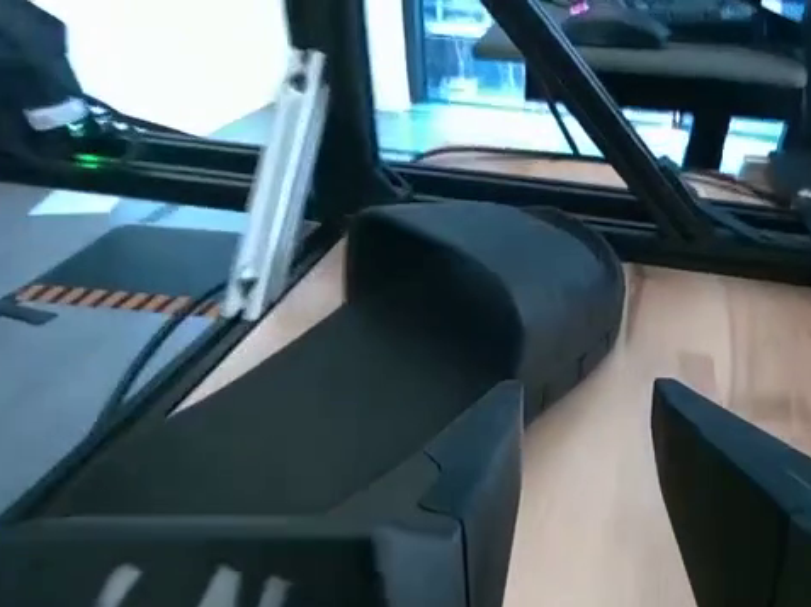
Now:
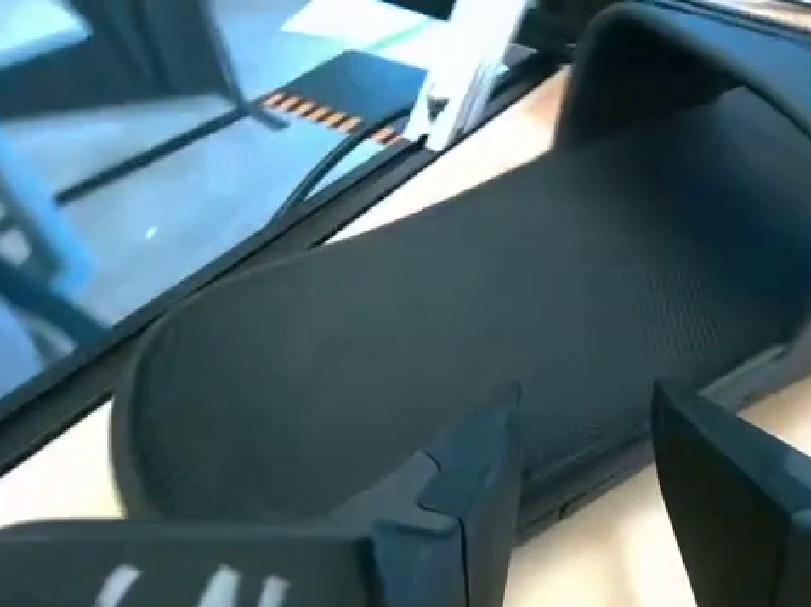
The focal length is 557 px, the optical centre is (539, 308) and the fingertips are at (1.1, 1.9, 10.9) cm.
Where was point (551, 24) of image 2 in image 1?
[328, 203]
